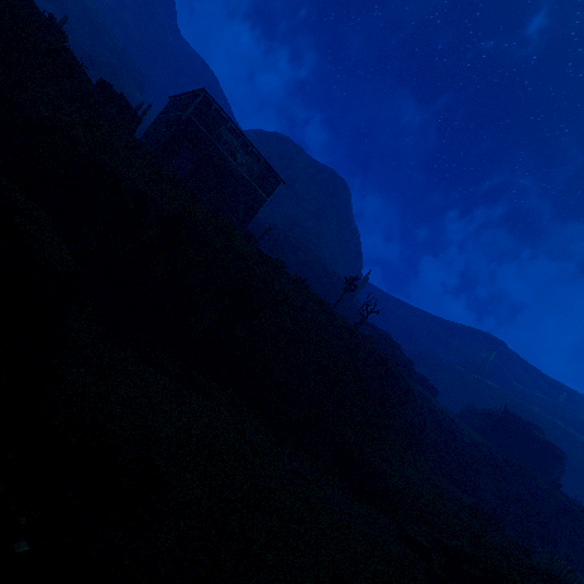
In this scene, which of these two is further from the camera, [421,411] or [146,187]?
[421,411]

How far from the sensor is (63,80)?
1838cm

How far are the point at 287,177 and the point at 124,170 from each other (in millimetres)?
57129

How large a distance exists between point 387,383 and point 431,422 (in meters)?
13.0

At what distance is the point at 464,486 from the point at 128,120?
34732 mm

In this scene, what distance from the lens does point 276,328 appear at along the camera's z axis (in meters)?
18.3

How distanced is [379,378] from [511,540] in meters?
9.85

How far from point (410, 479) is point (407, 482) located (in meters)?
0.45

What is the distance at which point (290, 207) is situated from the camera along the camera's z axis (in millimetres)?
66135

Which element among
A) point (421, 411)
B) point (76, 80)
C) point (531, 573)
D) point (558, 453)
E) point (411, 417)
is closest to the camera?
point (531, 573)

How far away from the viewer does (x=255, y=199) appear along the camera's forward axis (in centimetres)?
3532

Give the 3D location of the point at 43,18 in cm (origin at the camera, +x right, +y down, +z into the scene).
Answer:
(-1192, -1312, 1833)

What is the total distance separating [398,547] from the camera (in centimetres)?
1167

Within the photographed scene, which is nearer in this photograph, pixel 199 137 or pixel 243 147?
pixel 199 137

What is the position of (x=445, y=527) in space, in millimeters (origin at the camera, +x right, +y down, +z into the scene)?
(4881, 7608, 13592)

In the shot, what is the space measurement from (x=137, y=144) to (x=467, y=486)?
32.9 meters

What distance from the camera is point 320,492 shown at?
12561 millimetres

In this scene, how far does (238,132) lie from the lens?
1280 inches

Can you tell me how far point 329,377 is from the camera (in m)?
20.5

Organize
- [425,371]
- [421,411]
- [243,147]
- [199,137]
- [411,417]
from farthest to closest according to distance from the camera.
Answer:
[425,371] → [421,411] → [243,147] → [199,137] → [411,417]

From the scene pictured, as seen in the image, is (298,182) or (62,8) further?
(298,182)

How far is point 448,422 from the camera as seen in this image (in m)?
38.0

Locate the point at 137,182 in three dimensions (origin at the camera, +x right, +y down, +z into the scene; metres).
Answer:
(-6.11, -4.31, 15.34)
